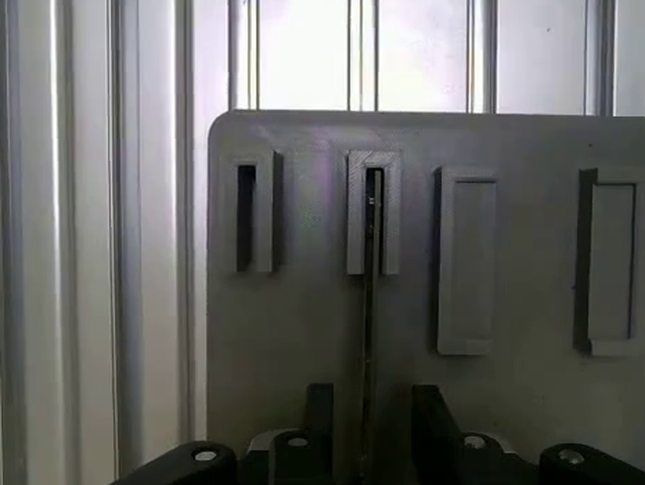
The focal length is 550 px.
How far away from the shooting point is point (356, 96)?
18.2 cm

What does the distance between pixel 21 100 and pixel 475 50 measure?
0.153 meters

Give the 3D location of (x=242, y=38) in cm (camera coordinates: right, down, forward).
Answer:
(-2.7, -6.9, 18.3)

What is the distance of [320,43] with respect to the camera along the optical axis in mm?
180

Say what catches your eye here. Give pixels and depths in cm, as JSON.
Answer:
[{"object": "slotted block", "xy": [373, 212], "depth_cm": 15.5}, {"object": "grey fixture plate", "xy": [306, 352], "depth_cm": 17.7}]

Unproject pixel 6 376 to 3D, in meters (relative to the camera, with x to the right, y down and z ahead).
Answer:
(-0.108, 0.046, 0.187)

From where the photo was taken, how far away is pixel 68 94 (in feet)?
0.600

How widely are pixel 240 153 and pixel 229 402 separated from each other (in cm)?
8.1

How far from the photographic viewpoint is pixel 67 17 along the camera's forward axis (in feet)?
0.595

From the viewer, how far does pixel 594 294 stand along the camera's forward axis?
0.168 meters

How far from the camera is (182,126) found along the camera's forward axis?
0.182 meters

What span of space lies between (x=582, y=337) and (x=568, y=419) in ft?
0.090

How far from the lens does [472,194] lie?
0.166 metres

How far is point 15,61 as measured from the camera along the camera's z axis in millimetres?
184

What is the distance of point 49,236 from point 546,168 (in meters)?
0.165
